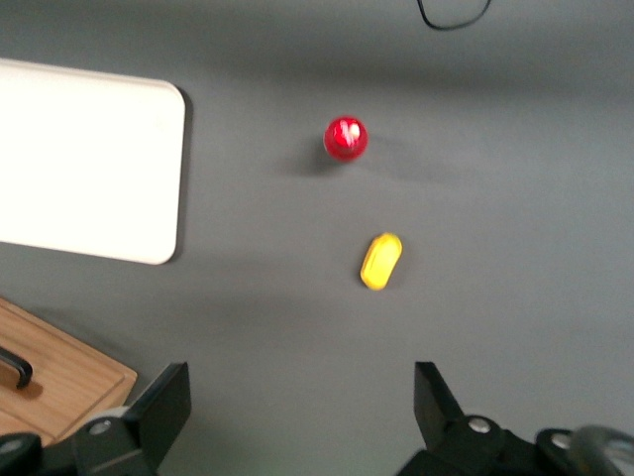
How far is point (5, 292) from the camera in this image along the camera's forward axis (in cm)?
60.3

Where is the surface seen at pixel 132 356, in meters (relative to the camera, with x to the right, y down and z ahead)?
(-0.307, 0.191, 0.615)

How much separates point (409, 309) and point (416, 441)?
22.9cm

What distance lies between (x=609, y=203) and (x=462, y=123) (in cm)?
24.7

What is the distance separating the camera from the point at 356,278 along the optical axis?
1.900 ft

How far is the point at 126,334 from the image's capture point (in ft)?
1.996

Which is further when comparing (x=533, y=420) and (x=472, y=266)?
(x=533, y=420)

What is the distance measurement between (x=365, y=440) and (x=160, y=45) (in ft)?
2.235

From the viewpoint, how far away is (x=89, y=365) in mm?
580

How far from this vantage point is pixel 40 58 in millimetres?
541

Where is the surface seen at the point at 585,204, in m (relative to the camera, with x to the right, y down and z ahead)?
(0.384, -0.049, 0.550)

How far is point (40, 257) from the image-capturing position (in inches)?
23.29

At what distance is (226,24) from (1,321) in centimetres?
54.8

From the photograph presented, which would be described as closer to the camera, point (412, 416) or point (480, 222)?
point (480, 222)

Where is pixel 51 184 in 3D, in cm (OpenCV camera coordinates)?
(-40.7, -8.1, 56.9)

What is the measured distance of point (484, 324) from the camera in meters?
0.585

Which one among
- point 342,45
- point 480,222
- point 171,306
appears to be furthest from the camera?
point 171,306

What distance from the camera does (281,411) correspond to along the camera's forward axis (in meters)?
0.622

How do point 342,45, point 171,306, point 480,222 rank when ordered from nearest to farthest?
point 342,45, point 480,222, point 171,306

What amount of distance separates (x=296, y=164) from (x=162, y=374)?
1.488ft

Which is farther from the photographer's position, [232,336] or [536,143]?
[232,336]

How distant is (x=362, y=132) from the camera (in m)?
0.407

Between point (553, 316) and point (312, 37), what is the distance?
0.544m
